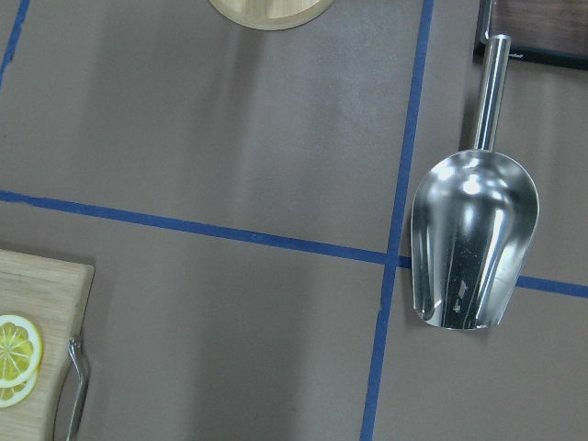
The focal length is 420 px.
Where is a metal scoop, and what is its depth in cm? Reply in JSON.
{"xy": [476, 201], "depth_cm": 33.3}
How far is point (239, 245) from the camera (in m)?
0.381
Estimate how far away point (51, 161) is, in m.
0.402
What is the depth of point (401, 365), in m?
0.359
